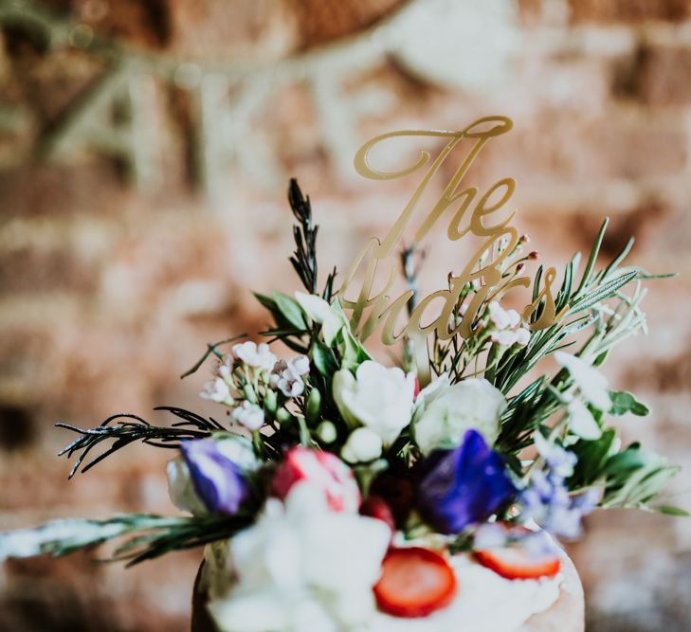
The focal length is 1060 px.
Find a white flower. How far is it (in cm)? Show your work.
Location: (456, 412)
Endpoints: (413, 425), (504, 398)
Span in the image = sqrt((504 - 413)^2 + (425 - 398)^2) = 95 px
True span ≈ 3.7 cm
Distance = focal length * true span / span in the image = 1060 * 3.7 / 95 = 41.3 cm
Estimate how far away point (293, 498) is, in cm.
37.7
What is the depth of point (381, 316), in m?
0.454
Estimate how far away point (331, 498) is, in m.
0.386
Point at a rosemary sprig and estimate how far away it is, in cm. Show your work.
Location: (136, 433)
Endpoints: (58, 454), (217, 422)
Span in the image = sqrt((217 - 58)^2 + (454 - 422)^2) = 162 px
True span ≈ 6.8 cm
Distance = focal length * true span / span in the image = 1060 * 6.8 / 162 = 44.5 cm
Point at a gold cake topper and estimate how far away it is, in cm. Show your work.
Location: (474, 225)
Endpoints: (421, 377), (483, 117)
Span in the image = sqrt((483 - 421)^2 + (377 - 117)^2) = 267 px
True span ≈ 11.4 cm
Distance = focal length * true span / span in the image = 1060 * 11.4 / 267 = 45.3 cm
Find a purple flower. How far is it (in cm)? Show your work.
Location: (463, 485)
Endpoints: (426, 519), (497, 453)
Span in the image = sqrt((497 - 426)^2 + (519 - 453)^2) = 97 px
True span ≈ 3.6 cm
Distance = focal length * true span / span in the image = 1060 * 3.6 / 97 = 39.3 cm
